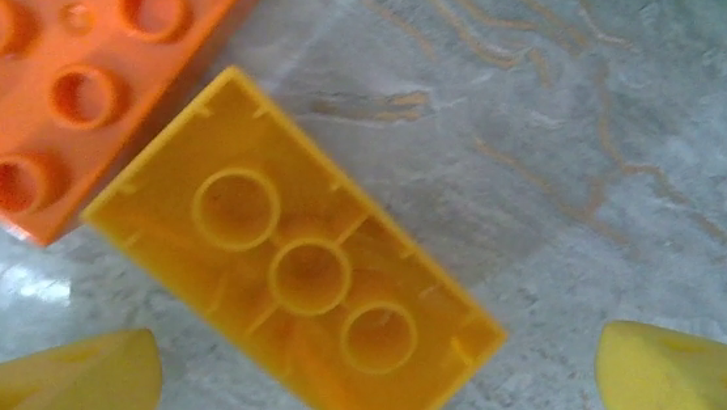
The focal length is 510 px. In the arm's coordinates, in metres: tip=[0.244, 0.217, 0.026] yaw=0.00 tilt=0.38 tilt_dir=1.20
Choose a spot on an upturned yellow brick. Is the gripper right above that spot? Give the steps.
Upturned yellow brick: at (296, 273)
Going straight down, the gripper lands at: (378, 350)
Offset right in the image ≈ -0.015 m
Offset up in the image ≈ 0.017 m
Image right, in the arm's axes = (cos(yaw), sin(yaw)) = (cos(0.00), sin(0.00)) = (1.000, 0.000)
Image up, in the arm's axes = (-sin(yaw), cos(yaw)) = (0.000, 1.000)
Move = offset right · image right + offset up · image up = -0.015 · (1.000, 0.000) + 0.017 · (0.000, 1.000) = (-0.015, 0.017) m
New position = tip + move = (0.244, 0.217) + (-0.015, 0.017) = (0.229, 0.234) m
Length of the move = √((-0.015)² + 0.017²) = 0.023 m
Lined up (within 0.02 m)? 0.023 ≥ 0.02, so no
